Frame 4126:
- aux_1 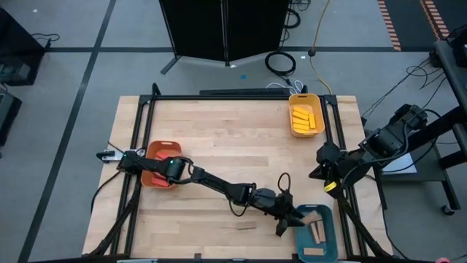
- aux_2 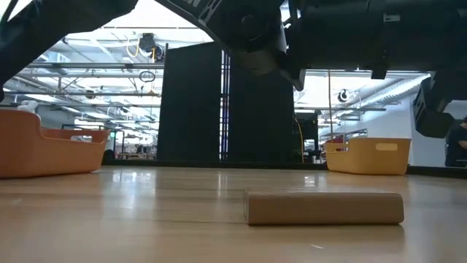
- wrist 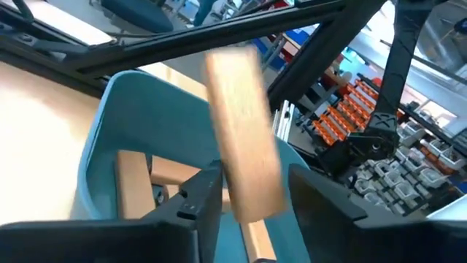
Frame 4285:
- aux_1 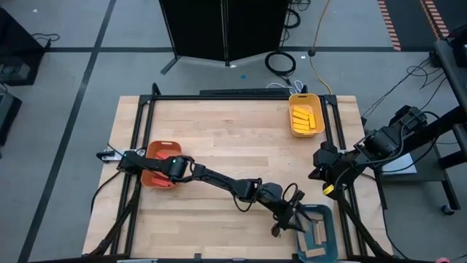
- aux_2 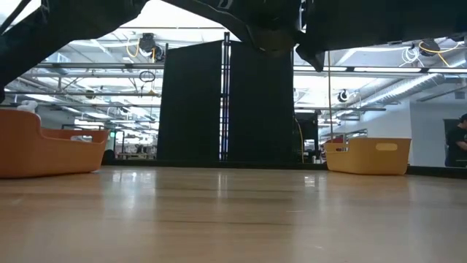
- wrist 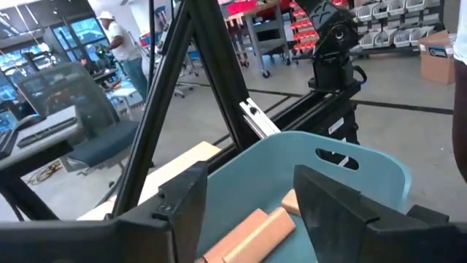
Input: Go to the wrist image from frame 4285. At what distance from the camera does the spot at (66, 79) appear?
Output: 181.9 cm.
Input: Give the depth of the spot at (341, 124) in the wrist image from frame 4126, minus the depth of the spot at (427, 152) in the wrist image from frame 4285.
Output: 170.2 cm.
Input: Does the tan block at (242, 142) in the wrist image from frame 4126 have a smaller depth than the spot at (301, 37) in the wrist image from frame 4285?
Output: Yes.
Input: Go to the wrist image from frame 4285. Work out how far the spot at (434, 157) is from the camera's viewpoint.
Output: 134.6 cm.
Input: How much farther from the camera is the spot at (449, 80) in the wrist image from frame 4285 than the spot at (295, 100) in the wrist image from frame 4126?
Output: 164.7 cm.
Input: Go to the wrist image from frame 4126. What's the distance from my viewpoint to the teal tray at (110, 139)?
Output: 19.3 cm.
